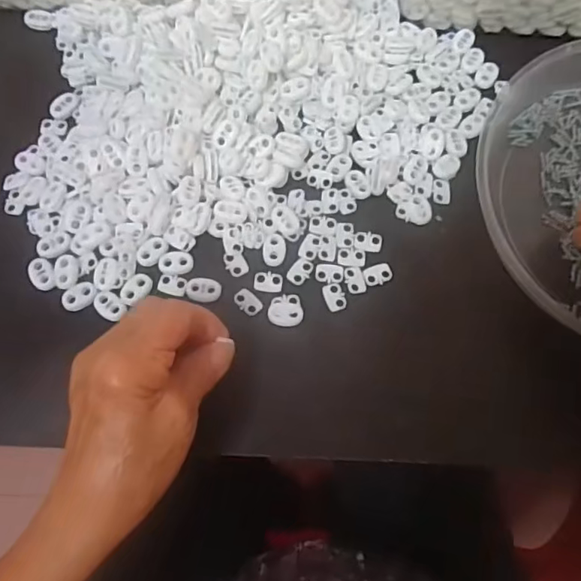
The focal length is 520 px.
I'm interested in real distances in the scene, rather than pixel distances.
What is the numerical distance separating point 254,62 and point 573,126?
0.24 meters

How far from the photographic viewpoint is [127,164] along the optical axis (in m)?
0.36

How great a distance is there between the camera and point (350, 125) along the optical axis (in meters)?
0.38

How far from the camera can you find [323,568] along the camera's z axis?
1.290ft

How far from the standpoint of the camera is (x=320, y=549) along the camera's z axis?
0.41 metres

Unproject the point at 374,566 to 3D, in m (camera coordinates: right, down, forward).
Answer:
(0.063, 0.209, 0.394)

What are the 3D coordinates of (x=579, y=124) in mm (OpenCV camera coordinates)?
(214, -123, 385)

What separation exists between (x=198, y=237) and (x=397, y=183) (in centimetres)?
14.3

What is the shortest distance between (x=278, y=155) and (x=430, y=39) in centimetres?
15.5

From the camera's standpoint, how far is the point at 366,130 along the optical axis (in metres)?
0.38

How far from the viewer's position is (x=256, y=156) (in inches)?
14.02

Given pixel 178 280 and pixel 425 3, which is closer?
pixel 178 280

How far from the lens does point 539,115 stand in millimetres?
384

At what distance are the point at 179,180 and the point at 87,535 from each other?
218 millimetres

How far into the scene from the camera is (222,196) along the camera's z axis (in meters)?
0.35

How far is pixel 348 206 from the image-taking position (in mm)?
363

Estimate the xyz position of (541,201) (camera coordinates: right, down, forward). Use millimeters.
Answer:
(179, -63, 370)

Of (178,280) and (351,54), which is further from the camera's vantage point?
(351,54)

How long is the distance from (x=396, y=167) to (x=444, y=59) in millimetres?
103

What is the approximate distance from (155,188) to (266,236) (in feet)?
0.27
